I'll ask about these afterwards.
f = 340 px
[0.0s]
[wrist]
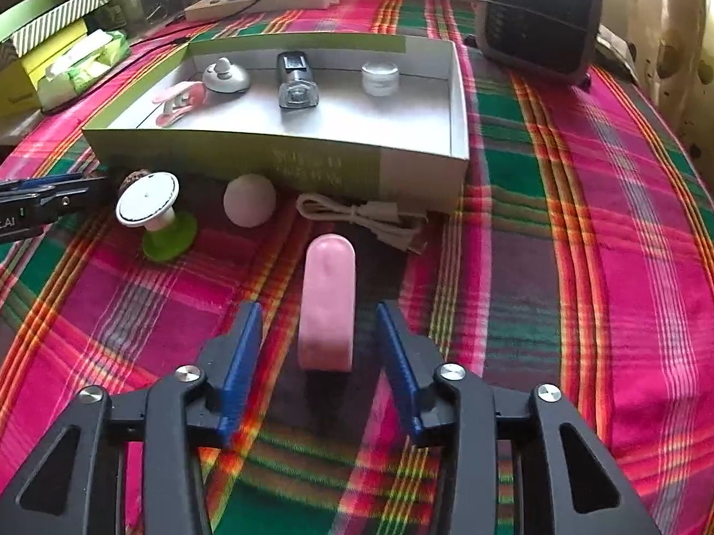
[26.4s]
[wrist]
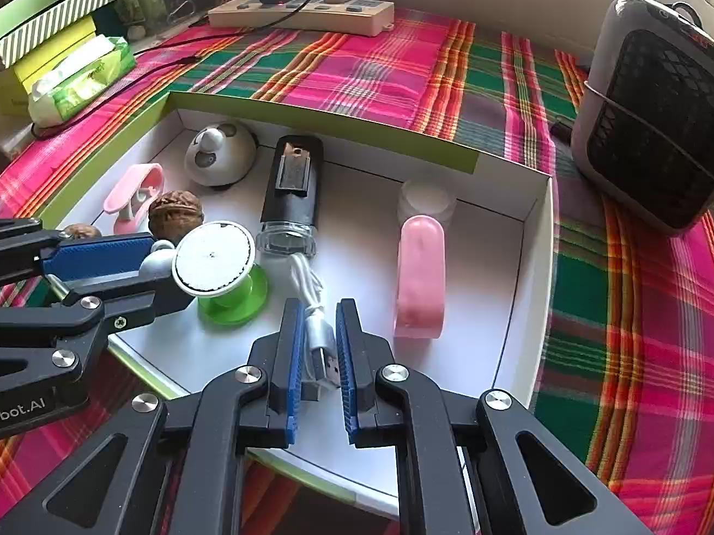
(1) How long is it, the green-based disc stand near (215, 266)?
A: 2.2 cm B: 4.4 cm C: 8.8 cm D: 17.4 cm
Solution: B
